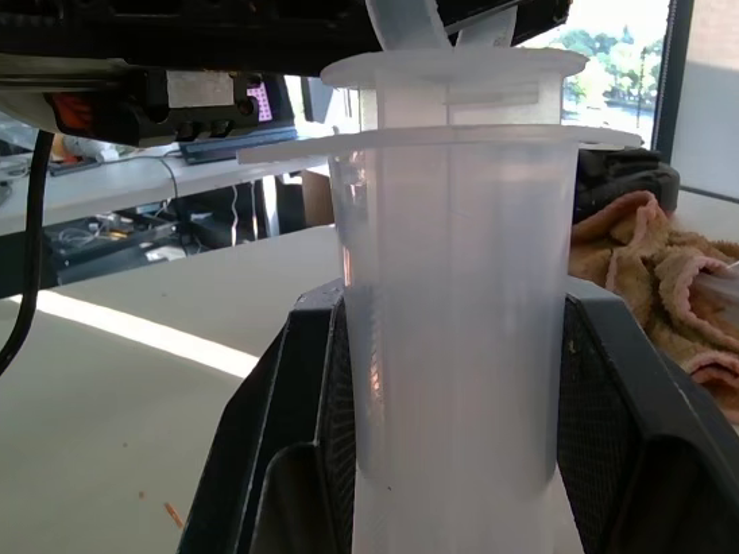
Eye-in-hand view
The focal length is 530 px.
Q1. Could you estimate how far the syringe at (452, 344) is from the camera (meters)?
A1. 0.075 m

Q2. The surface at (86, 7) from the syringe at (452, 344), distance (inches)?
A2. 2.8 in

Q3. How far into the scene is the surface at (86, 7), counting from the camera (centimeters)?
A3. 7.6 cm

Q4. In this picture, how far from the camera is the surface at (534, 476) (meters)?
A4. 0.083 m

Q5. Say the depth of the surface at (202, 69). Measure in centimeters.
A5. 8.4 cm

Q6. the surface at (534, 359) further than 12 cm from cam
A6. no

